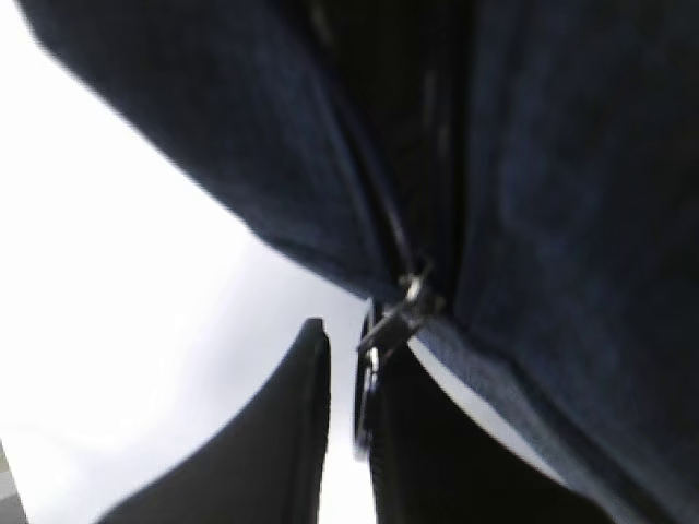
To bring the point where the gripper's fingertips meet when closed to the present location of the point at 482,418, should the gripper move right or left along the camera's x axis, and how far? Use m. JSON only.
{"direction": "right", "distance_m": 0.040}

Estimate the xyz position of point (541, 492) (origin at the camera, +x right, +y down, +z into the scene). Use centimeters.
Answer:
(2.1, 2.8, 6.0)

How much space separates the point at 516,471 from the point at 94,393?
169 mm

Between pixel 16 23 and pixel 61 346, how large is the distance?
165mm

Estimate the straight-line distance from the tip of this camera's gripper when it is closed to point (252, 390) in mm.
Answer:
68

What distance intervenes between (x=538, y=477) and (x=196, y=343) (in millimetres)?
144

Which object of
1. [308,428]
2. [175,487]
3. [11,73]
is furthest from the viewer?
[11,73]

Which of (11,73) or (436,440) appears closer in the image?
(436,440)

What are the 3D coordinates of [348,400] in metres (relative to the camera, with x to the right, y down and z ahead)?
(-0.001, 0.050, 0.168)

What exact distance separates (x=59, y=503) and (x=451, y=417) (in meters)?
0.165

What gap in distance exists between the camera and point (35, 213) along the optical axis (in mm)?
221

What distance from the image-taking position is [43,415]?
192mm

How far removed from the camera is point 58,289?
0.678 ft

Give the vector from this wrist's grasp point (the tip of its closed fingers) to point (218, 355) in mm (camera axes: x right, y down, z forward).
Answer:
(-44, 13, 62)

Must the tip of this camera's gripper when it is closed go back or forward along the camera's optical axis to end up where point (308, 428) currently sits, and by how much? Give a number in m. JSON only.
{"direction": "back", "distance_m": 0.037}

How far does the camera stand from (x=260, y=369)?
178 millimetres

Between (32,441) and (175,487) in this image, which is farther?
(32,441)

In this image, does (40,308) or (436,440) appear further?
(40,308)

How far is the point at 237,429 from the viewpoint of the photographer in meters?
0.076

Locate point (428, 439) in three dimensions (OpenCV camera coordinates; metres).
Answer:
(0.010, 0.027, 0.073)

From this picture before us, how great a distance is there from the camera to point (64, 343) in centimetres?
19.9

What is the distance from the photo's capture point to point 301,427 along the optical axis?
77 mm

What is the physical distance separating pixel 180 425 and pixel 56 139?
136 millimetres

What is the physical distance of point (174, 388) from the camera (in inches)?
7.24

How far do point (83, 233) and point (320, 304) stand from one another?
0.103 m

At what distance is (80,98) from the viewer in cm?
23.4

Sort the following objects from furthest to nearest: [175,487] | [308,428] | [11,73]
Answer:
[11,73] > [308,428] > [175,487]
